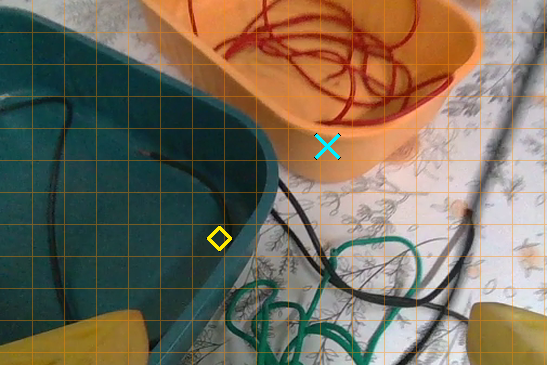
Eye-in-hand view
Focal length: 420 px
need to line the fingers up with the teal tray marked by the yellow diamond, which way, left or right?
Left.
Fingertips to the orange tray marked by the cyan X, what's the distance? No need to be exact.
0.15 m.
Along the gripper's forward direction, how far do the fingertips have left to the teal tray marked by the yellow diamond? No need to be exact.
0.13 m.
